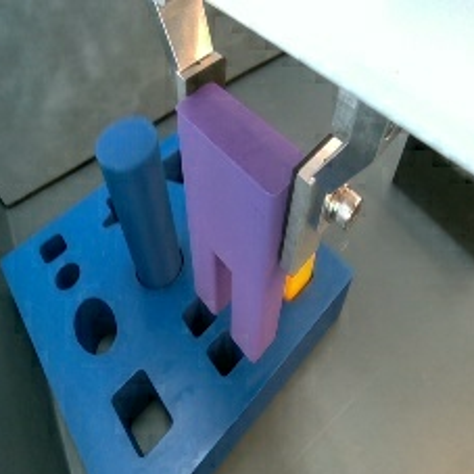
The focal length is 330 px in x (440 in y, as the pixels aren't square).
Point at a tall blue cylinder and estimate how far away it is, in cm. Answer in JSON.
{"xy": [128, 157], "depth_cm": 20.5}
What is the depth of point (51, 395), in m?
0.297
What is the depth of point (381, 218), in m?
0.369
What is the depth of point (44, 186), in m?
0.420
